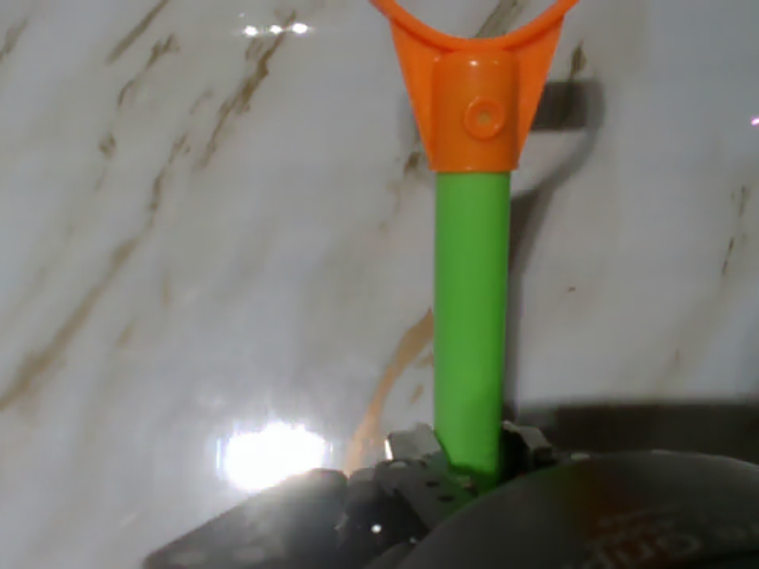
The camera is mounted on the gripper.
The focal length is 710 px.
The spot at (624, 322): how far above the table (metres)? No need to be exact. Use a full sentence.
The spot at (624, 322) is 0.00 m above the table.
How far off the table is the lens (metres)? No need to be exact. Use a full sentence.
The camera is 0.31 m above the table.
